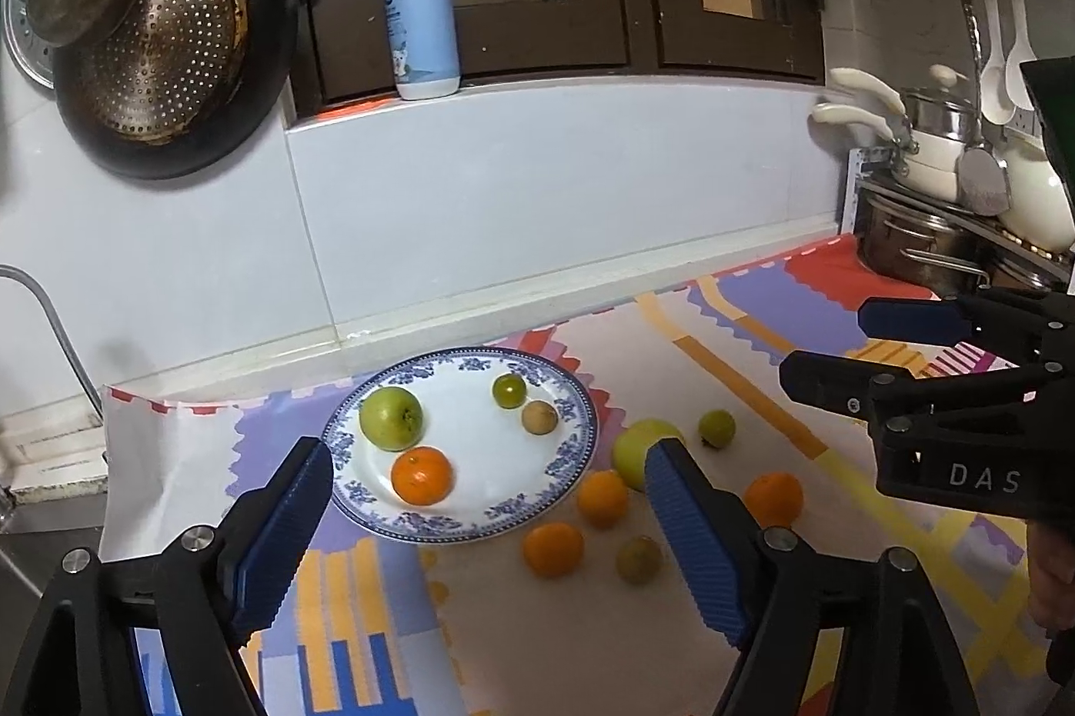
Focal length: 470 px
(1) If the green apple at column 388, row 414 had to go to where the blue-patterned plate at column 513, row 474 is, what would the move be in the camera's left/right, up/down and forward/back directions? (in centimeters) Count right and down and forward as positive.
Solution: [+9.2, +3.9, -1.7]
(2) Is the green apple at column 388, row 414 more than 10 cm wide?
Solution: no
